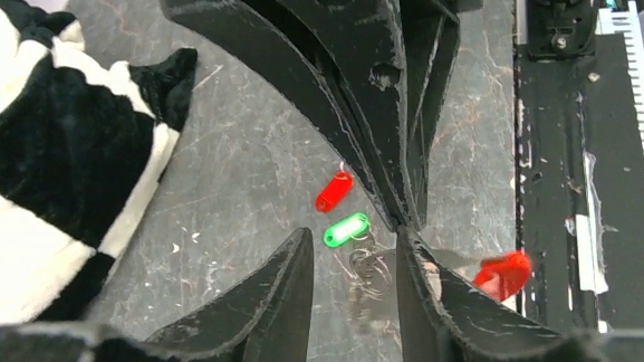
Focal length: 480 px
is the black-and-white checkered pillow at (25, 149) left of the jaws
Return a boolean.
True
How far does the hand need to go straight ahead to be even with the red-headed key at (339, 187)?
About 23.3 centimetres along the axis.
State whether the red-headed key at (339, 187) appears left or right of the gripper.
Looks like left.
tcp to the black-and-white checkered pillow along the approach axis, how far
21.0 centimetres along the approach axis.
